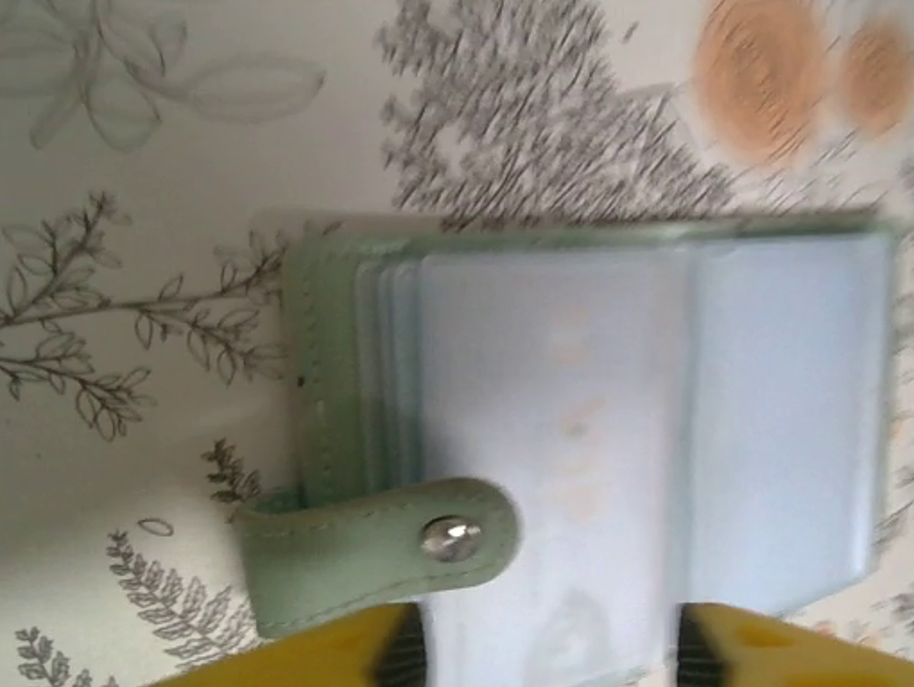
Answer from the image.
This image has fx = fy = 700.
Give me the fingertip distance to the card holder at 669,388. Close to 7.0 cm.
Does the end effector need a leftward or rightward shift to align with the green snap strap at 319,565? Left, that's it.
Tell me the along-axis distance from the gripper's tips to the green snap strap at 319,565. I'd say 1.5 cm.
